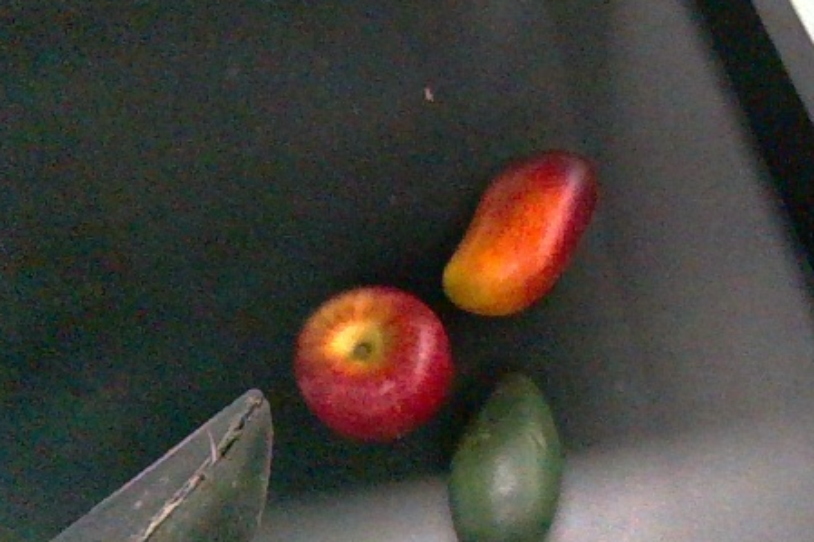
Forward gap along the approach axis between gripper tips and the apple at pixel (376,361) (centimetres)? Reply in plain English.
To be level with the apple at pixel (376,361), the gripper must still advance 20.7 centimetres.
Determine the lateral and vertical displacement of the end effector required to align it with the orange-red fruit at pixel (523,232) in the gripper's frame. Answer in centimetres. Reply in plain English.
To line the gripper up with the orange-red fruit at pixel (523,232) in its own frame, it should move 0.1 centimetres left and 12.0 centimetres down.
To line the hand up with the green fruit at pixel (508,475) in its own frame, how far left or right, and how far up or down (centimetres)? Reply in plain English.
Aligning the claw with the green fruit at pixel (508,475) in the gripper's frame takes 0.8 centimetres left and 19.0 centimetres down.
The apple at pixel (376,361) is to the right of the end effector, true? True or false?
False
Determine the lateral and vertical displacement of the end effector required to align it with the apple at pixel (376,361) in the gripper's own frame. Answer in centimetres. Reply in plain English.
The in-plane displacement from the gripper axis to the apple at pixel (376,361) amounts to 7.4 centimetres left and 15.1 centimetres down.
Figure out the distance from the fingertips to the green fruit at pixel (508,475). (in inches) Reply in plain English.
From the end effector fingertips to the green fruit at pixel (508,475) it is 10.0 inches.
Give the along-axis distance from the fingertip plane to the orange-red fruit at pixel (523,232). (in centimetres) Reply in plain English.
For the fingertips to be even with the orange-red fruit at pixel (523,232), the arm must advance 28.2 centimetres.
